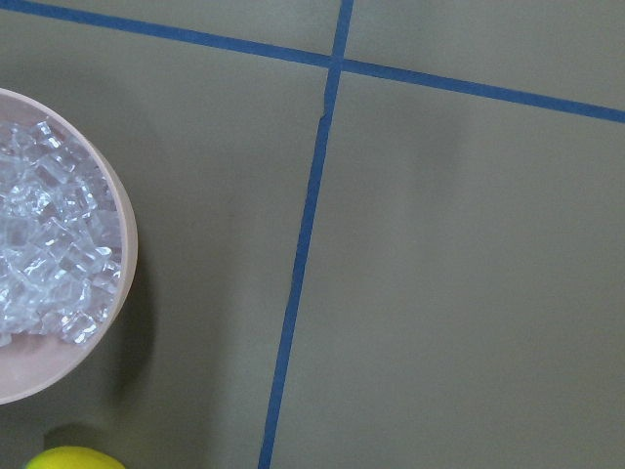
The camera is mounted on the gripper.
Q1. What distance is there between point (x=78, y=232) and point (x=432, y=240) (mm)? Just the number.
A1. 273

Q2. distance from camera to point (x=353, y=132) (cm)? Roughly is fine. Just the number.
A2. 38

